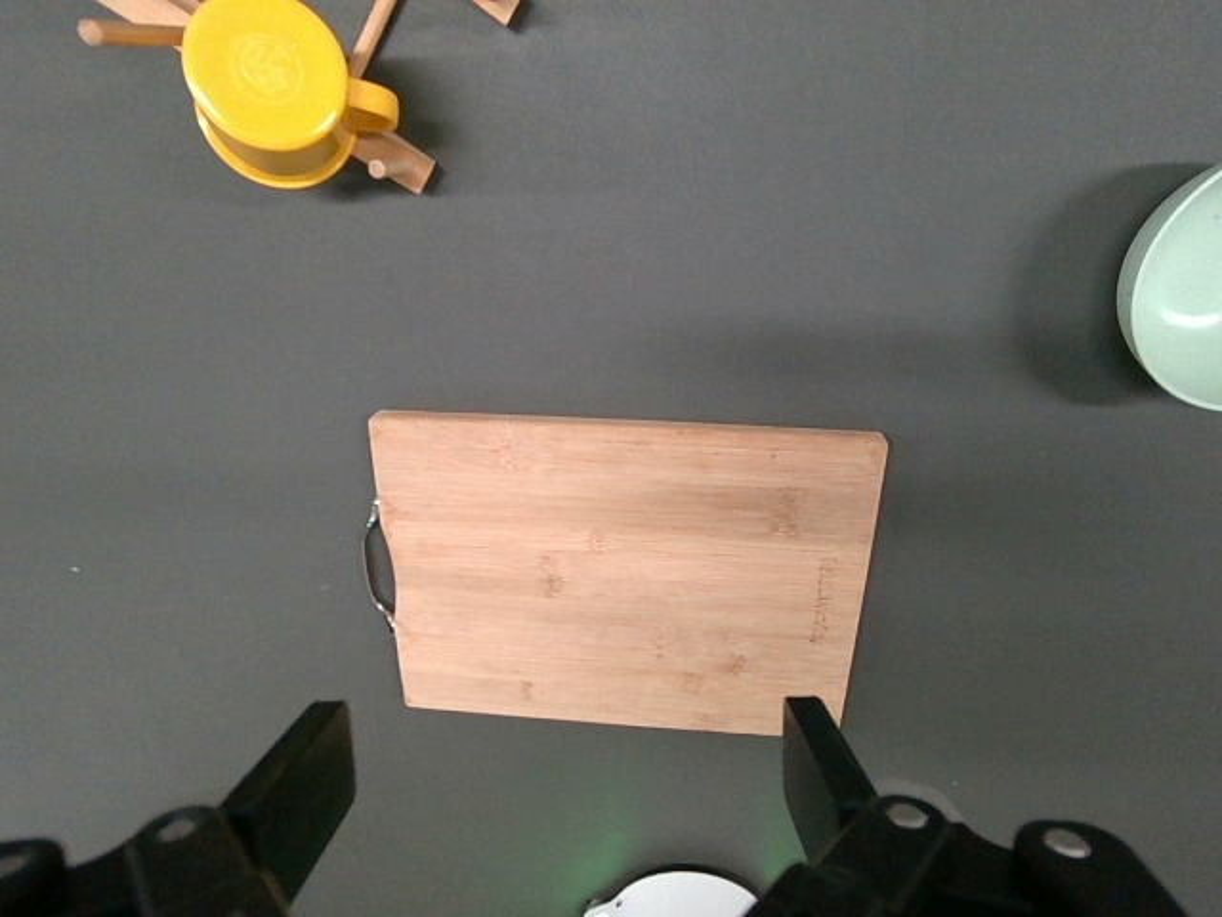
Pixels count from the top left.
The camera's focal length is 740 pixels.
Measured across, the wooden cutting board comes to 33 cm.
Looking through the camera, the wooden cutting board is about 50 cm away.
